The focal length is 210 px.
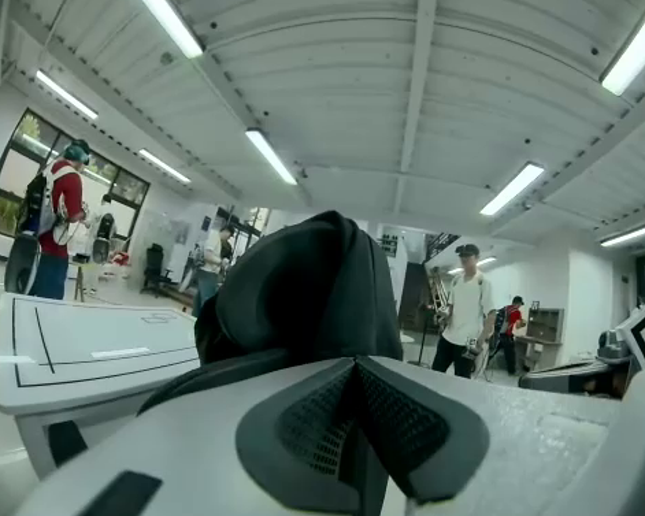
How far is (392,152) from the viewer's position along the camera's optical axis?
239.0 cm

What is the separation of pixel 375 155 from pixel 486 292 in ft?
7.107

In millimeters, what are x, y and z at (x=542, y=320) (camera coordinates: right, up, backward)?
(4175, -1286, -2568)

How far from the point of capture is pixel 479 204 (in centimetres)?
284.0

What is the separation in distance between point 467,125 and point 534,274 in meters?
3.864

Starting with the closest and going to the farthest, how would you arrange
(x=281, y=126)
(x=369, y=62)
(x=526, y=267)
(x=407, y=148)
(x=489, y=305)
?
(x=369, y=62) < (x=489, y=305) < (x=407, y=148) < (x=281, y=126) < (x=526, y=267)

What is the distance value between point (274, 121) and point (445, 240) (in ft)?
14.625

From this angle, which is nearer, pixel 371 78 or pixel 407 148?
pixel 371 78

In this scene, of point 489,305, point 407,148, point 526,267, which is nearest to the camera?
point 489,305

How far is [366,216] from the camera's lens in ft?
13.683

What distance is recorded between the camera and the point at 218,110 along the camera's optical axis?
2.252 metres

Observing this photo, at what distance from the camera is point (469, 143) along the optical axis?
5.763 feet

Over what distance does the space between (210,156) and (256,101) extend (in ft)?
6.463

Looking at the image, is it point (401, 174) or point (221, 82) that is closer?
point (221, 82)

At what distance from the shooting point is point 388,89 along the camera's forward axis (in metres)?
1.516

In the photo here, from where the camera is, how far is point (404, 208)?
12.735 ft

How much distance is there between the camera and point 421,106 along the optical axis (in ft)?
5.117

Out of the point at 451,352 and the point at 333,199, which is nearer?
the point at 451,352

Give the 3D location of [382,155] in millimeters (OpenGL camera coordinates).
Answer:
(773, 1381, -2498)

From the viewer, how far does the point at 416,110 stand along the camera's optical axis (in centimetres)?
146.3

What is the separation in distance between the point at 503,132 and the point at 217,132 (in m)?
3.701

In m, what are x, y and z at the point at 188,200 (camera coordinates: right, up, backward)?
(-3.758, 1.552, -5.292)

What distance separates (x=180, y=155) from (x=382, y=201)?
3980 millimetres
